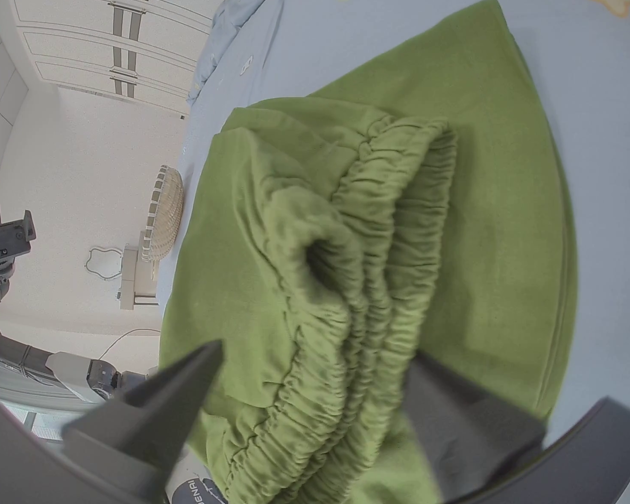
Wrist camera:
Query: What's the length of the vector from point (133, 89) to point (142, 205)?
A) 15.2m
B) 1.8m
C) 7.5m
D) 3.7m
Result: B
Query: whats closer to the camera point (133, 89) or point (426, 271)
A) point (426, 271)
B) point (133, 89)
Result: A
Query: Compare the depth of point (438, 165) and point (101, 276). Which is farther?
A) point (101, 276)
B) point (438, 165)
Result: A
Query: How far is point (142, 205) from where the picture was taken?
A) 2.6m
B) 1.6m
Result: A
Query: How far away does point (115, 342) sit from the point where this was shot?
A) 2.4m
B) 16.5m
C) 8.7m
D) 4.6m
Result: A
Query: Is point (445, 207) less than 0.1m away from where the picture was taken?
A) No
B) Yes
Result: B
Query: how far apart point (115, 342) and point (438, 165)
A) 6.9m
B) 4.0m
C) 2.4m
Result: B
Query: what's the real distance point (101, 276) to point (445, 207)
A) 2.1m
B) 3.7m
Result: B
